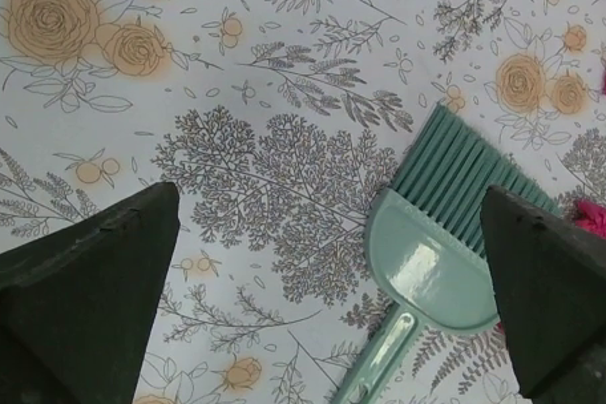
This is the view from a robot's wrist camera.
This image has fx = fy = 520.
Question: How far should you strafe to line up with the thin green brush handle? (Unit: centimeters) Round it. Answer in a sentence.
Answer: The sideways correction needed to align the end effector with the thin green brush handle is 3 cm right.

